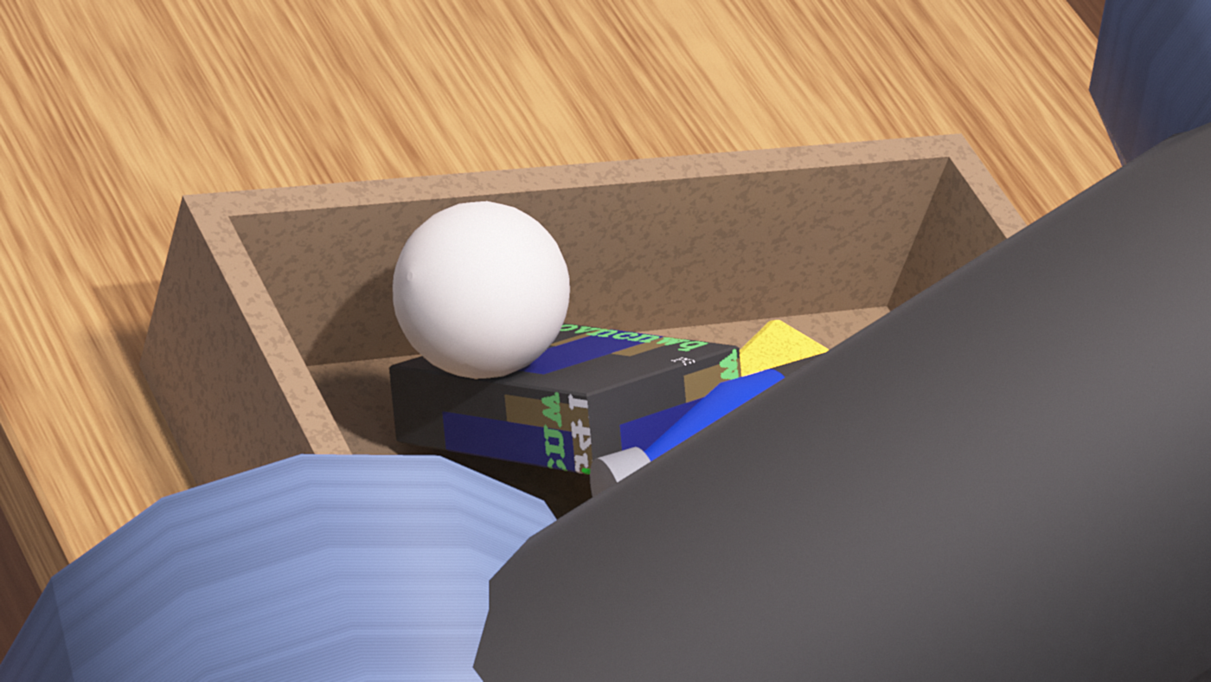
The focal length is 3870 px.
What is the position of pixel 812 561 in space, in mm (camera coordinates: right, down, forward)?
(32, 34, 594)

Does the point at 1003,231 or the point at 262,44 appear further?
the point at 262,44

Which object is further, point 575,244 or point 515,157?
point 515,157

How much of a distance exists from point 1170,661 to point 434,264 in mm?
630

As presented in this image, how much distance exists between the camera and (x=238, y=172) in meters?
1.381

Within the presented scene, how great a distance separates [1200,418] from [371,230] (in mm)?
697

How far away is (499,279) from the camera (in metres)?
1.216

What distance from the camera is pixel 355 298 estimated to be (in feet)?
4.250

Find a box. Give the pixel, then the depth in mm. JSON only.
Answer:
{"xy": [562, 398], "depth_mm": 1222}

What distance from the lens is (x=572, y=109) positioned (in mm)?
1462

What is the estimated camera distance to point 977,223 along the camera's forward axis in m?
1.362

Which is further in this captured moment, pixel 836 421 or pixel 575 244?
pixel 575 244

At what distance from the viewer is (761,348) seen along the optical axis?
51.81 inches

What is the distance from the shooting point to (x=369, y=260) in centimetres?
128.6

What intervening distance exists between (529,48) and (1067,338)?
890 millimetres

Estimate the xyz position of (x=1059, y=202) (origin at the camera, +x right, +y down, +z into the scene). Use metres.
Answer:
(0.176, -0.054, 1.501)

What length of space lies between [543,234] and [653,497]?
2.054 feet

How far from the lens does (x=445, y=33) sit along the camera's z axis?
1477mm
